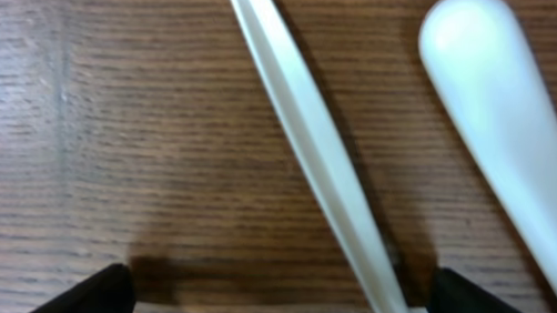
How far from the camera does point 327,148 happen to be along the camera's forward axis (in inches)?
3.45

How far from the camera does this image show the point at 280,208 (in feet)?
0.311

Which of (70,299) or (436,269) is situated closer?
(70,299)

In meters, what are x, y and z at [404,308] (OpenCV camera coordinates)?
(0.033, 0.040, 0.095)

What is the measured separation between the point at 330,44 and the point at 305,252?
0.054 m

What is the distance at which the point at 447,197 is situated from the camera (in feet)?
0.308

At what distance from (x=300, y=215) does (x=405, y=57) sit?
0.048m

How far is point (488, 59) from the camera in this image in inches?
3.15

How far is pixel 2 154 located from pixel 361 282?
0.100m

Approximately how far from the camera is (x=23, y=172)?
3.69 inches

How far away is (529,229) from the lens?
0.087 meters

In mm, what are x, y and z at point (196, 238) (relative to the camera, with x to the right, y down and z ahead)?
(-22, 22, 96)

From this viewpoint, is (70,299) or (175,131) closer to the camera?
(70,299)

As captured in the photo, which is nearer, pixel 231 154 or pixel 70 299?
pixel 70 299

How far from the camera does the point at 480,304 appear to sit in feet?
0.235

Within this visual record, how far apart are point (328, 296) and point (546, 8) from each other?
0.091 meters

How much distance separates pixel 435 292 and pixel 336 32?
2.72 inches

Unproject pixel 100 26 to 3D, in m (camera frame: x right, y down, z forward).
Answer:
(-0.044, -0.032, 0.088)

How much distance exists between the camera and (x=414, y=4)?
0.282 feet

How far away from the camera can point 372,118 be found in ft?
0.297
